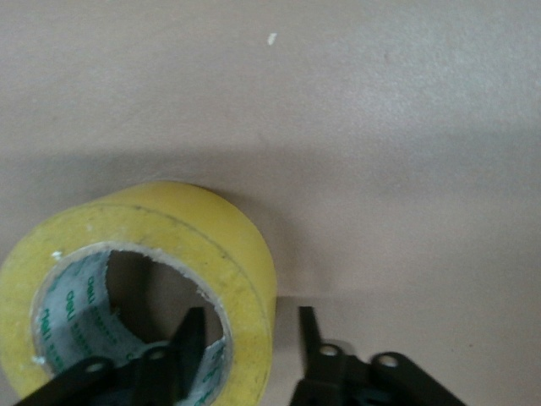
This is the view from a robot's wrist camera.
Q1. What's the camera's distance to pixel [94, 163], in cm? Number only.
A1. 14.8

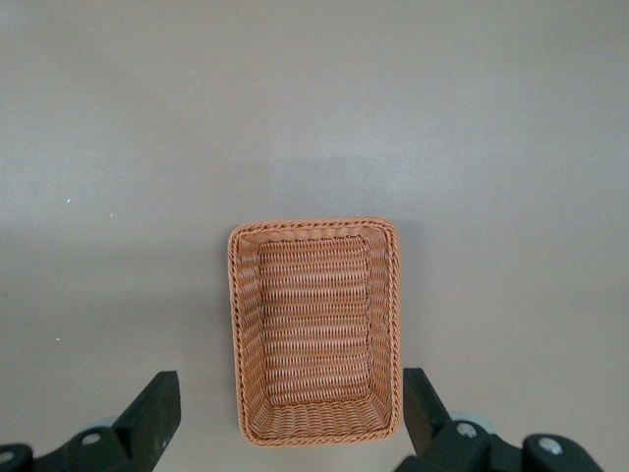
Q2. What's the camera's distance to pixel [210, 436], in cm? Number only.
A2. 62.8

